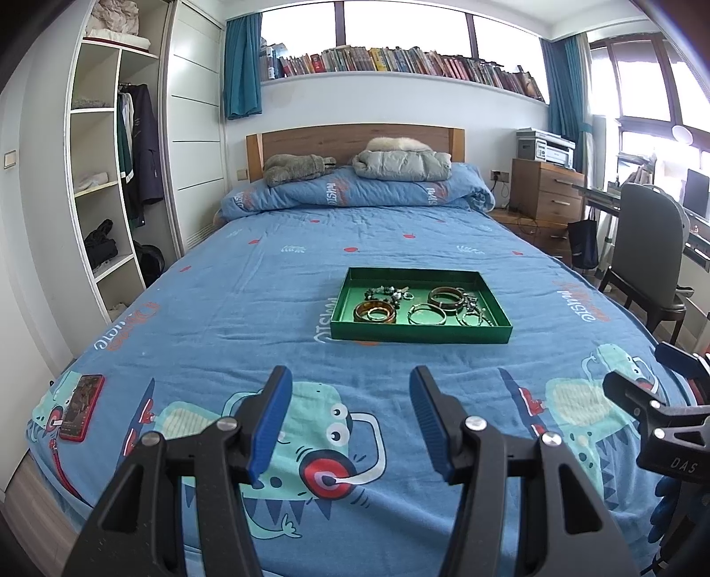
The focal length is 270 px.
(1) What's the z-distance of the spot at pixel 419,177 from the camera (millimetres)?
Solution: 1354
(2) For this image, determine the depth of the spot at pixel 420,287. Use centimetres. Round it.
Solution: 58
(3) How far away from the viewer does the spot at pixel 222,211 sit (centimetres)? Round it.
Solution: 138
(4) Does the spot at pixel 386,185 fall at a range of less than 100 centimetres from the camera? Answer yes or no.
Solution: no
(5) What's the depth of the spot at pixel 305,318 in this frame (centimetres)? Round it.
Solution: 50
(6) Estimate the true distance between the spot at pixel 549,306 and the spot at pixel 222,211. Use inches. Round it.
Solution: 61
